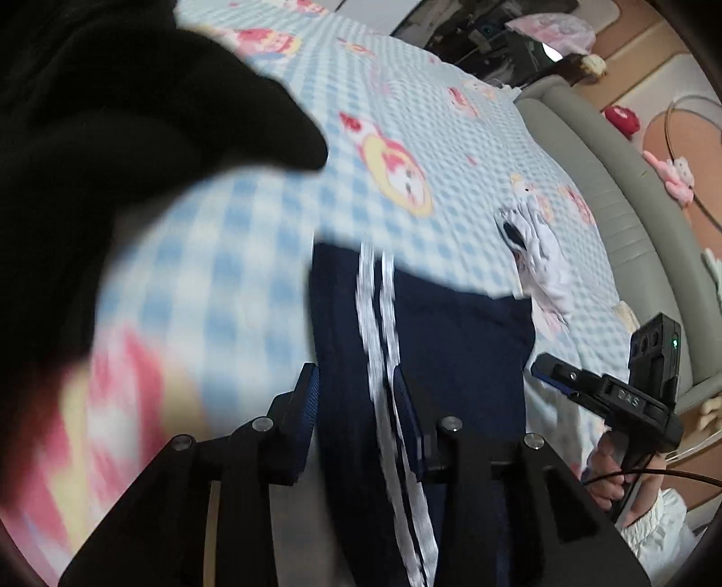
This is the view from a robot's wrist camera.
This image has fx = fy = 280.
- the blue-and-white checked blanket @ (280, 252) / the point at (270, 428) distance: 9.4 centimeters
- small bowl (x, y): No small bowl in view
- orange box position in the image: Orange box not visible
